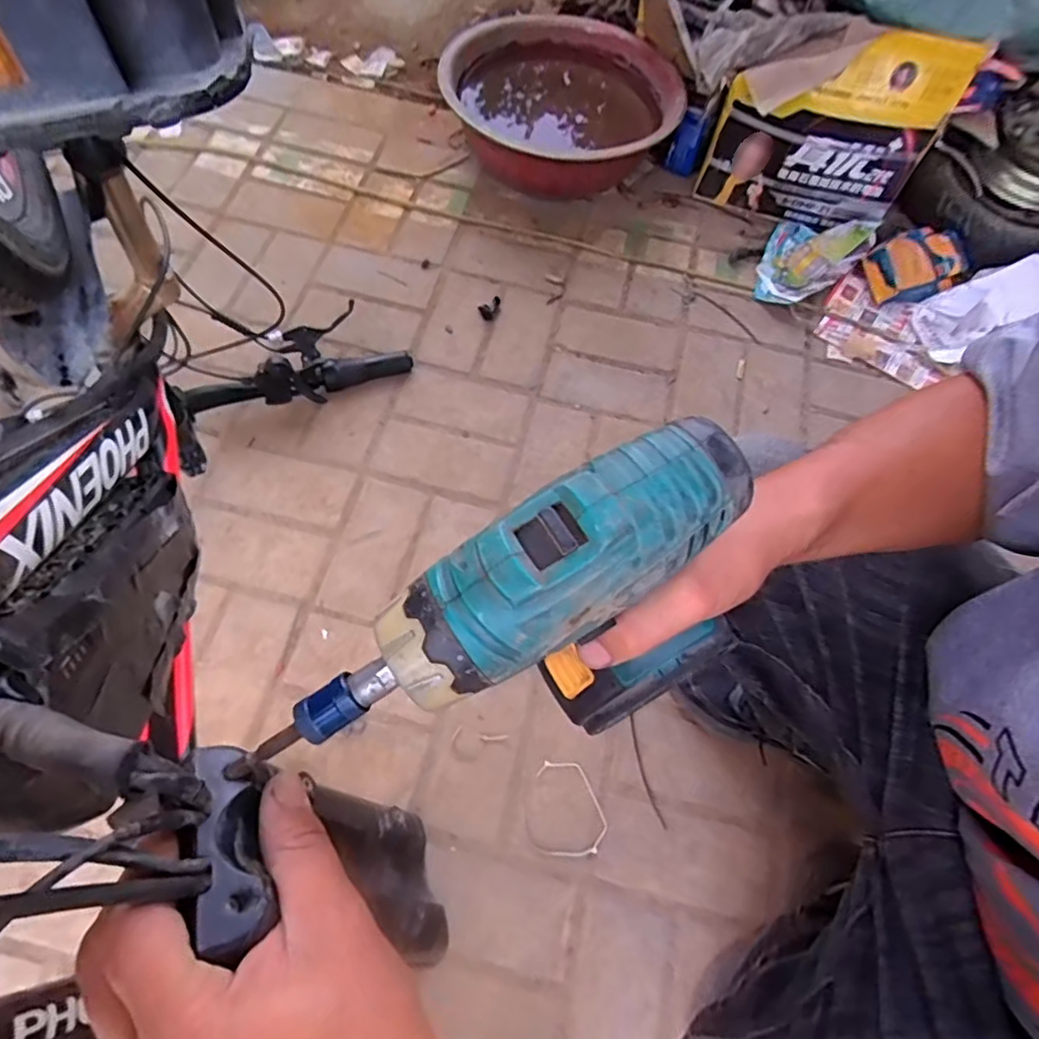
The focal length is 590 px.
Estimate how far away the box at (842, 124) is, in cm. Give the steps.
Endpoints: (695, 195), (988, 49)
Real size: about 52.6 cm
Size in the image = sqrt((988 - 695)^2 + (195 - 49)^2) = 327 px
Depth = focal length * real size / size in the image = 590 * 52.6 / 327 = 94.9 cm
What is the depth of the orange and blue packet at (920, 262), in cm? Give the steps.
Endpoints: (867, 286), (960, 245)
Real size: about 17.1 cm
Size in the image = sqrt((960 - 867)^2 + (286 - 245)^2) = 102 px
Depth = focal length * real size / size in the image = 590 * 17.1 / 102 = 98.9 cm
